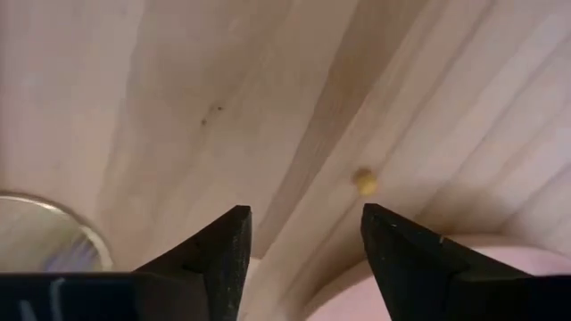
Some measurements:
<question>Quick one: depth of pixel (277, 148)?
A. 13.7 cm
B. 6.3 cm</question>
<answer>A</answer>
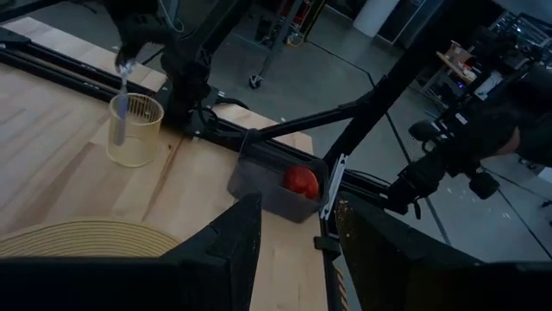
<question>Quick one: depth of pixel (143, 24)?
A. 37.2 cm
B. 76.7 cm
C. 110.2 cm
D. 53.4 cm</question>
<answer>A</answer>
